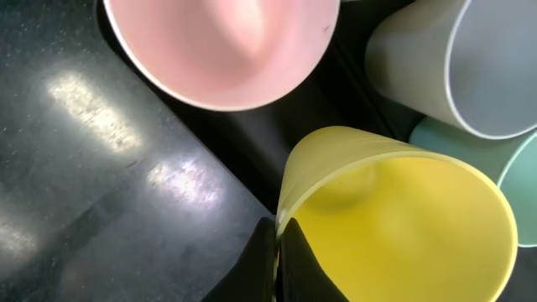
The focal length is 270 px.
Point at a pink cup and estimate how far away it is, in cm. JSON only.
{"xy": [226, 53], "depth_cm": 16.3}
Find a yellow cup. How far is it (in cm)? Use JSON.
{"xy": [404, 215], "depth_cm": 13.5}
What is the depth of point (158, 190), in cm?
19.2
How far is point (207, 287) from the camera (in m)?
0.224
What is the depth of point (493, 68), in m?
0.157
